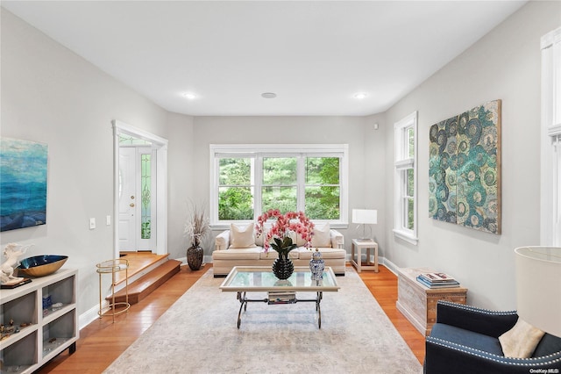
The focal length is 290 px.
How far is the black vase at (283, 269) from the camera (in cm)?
322.5
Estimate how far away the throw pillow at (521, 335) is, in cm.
170.0
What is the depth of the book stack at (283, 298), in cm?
300.2
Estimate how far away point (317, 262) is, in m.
3.241
